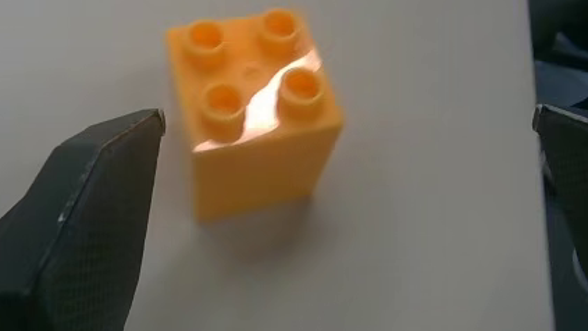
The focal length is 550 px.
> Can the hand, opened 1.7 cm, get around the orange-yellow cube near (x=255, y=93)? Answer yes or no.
no
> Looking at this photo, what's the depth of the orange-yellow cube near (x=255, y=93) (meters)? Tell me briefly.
The orange-yellow cube near (x=255, y=93) has a depth from the camera of 0.103 m.
